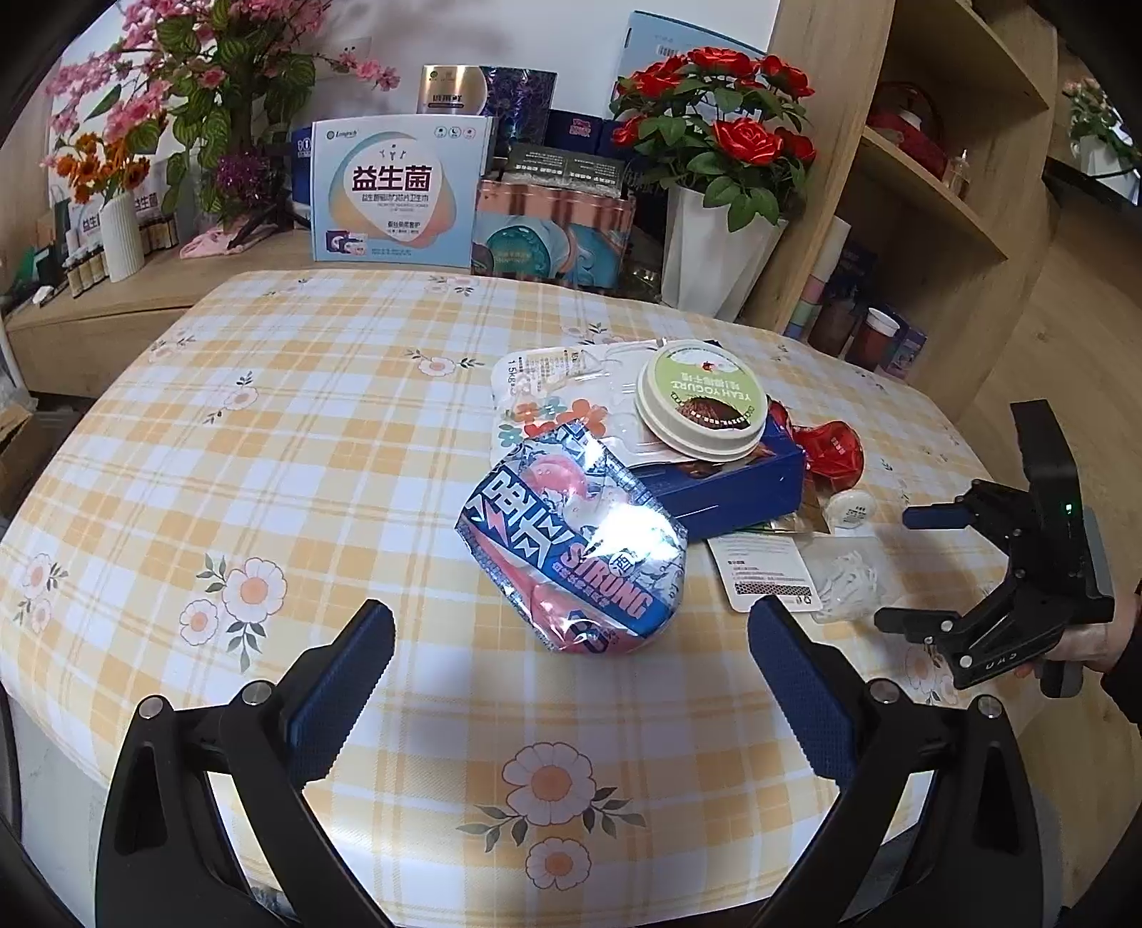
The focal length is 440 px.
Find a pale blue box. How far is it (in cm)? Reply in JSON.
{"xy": [394, 185], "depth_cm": 48.5}
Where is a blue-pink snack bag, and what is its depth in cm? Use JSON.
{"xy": [577, 542], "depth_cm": 21.3}
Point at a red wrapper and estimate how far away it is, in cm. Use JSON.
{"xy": [834, 455], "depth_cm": 29.6}
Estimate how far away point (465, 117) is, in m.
0.42
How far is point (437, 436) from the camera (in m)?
0.28
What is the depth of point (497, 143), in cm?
53.8
